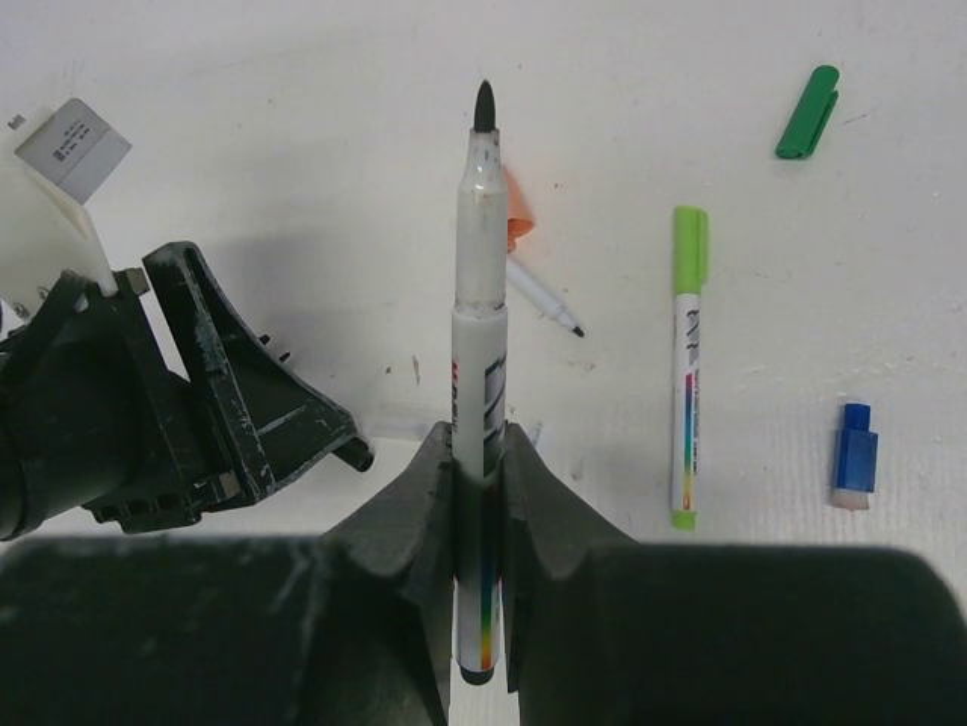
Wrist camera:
Q: If the two objects were actually the same size, which would look smaller in the image, the white pen at (481, 303) or the dark green cap at (807, 133)?
A: the dark green cap
Q: Does the dark green cap at (807, 133) fail to be nearer the lens than the white pen at (481, 303)?
A: yes
Q: Which horizontal direction in the camera image points from the blue cap at (854, 454) toward the light green pen at (688, 363): left or right?
A: left
Q: Which direction, right or left from the camera's perspective, does the light green pen at (688, 363) travel if someone pushes it directly away from the blue cap at (854, 454)?
A: left
Q: If a tool must reach the dark green cap at (807, 133) from the side facing the white pen at (481, 303), is that right or left, from the camera's view?
A: left
Q: If the image were mistakenly rotated 180 degrees, which side of centre would the dark green cap at (807, 133) land on, left or right?
A: left
